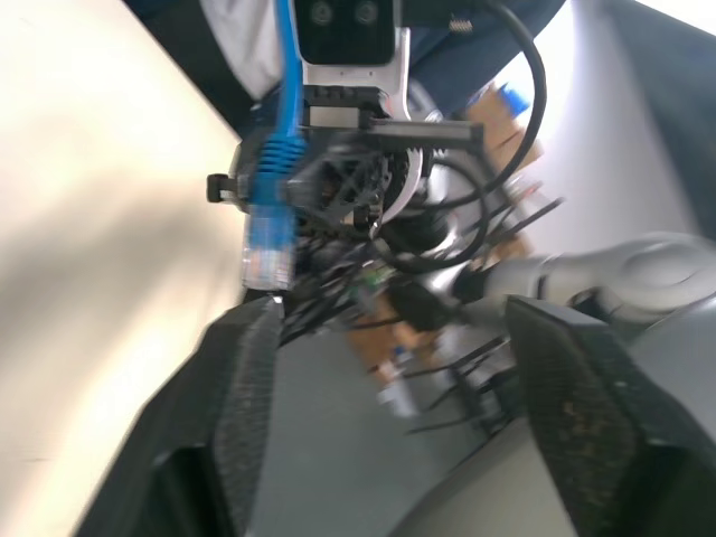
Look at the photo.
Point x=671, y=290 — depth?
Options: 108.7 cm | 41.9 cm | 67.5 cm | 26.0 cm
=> 26.0 cm
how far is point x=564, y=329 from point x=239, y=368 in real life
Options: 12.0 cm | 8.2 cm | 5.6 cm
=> 5.6 cm
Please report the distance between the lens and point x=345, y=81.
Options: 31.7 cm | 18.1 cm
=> 18.1 cm
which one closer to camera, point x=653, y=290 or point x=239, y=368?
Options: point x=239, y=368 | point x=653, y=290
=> point x=239, y=368
